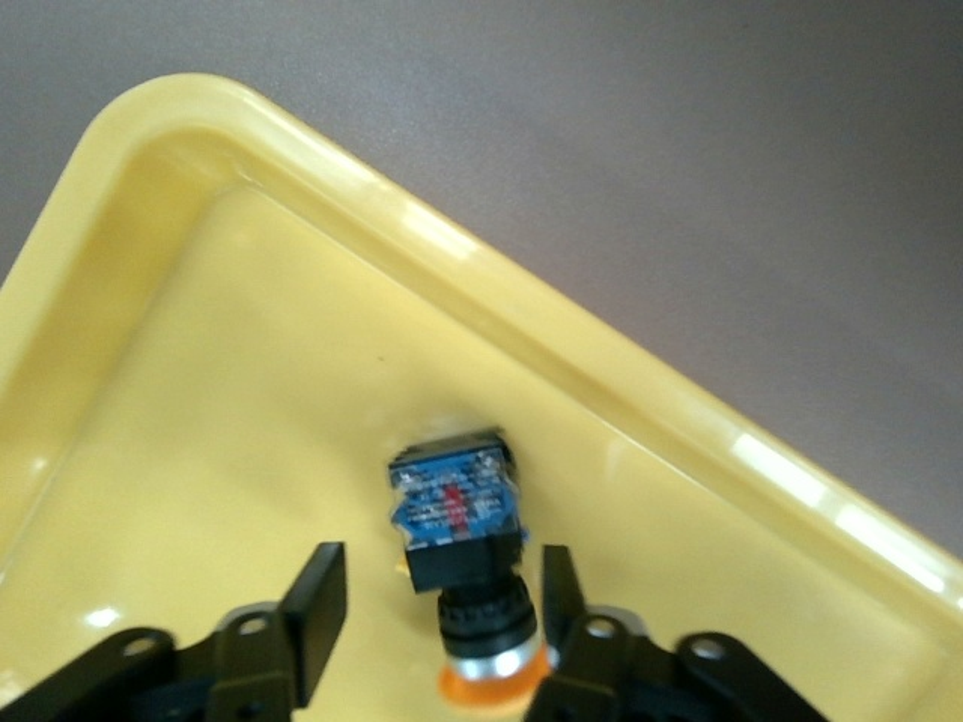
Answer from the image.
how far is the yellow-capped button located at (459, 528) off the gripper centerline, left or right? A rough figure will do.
Right: 4 mm
